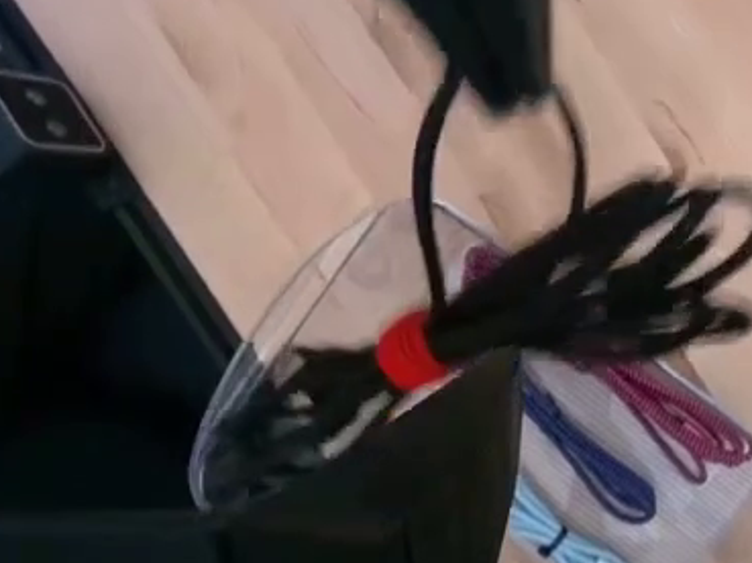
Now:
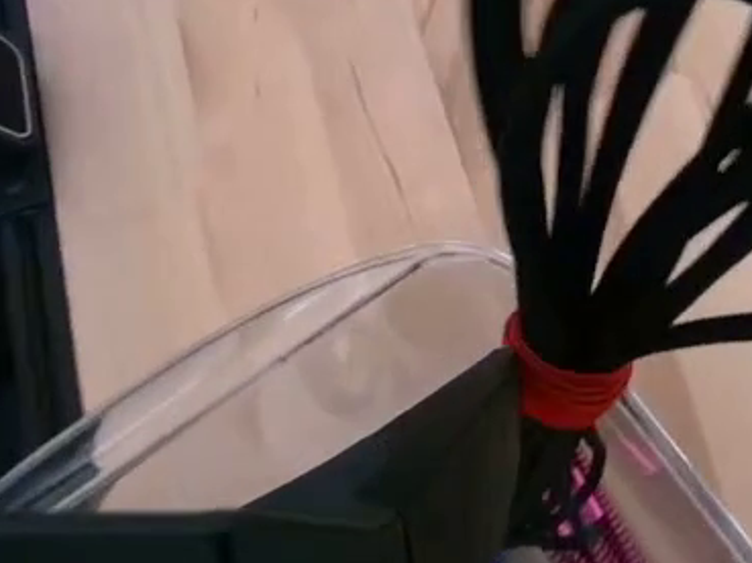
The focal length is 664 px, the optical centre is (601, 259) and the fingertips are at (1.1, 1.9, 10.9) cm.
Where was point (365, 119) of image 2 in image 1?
[327, 72]
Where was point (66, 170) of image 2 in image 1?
[135, 160]
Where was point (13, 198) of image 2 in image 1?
[115, 191]
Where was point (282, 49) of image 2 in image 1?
[246, 27]
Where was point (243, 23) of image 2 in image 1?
[207, 9]
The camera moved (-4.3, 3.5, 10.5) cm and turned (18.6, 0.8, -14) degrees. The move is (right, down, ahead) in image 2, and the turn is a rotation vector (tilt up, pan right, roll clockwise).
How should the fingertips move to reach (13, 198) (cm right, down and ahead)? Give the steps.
Same point in image 1: (115, 191)
Lens distortion: small
With the camera's turn undone = (115, 191) rotated by (-18.6, -0.8, 14) degrees = (110, 289)
Disparity in x = 110 - 13 = 97 px
Pixels from centre = 110 - 601 = -491 px
Depth = (focal length * move right - pixels from centre * move ahead) / disparity = (664 * (-4.3) - (-491) * 10.5) / 97 = (-2855.2 - (-5155.5)) / 97 = 2300.3 / 97 = 23.7 cm
Right of the camera ≈ -21.3 cm
Down from the camera ≈ -2.2 cm
Offset = (right, down, depth) - fingertips = (-21.3, -2.2, 23.7) - (1.1, 1.9, 10.9) = (-22.4, -4.1, 12.8) cm
Between the fingers? no
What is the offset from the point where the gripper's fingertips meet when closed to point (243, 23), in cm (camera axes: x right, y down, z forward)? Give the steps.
Same point in image 1: (207, 9)
Lens distortion: small
With the camera's turn undone = (207, 9) rotated by (-18.6, -0.8, 14) degrees = (270, 152)
Disparity in y = 152 - 23 = 129 px
Pixels from centre = 152 - 259 = -107 px
Depth = (focal length * move down - pixels from centre * move ahead) / disparity = (664 * 3.5 - (-107) * 10.5) / 129 = (2324 - (-1123.5)) / 129 = 3447.5 / 129 = 26.7 cm
Right of the camera ≈ -14.6 cm
Down from the camera ≈ -9.6 cm
Offset = (right, down, depth) - fingertips = (-14.6, -9.6, 26.7) - (1.1, 1.9, 10.9) = (-15.7, -11.5, 15.8) cm
Between the fingers? no
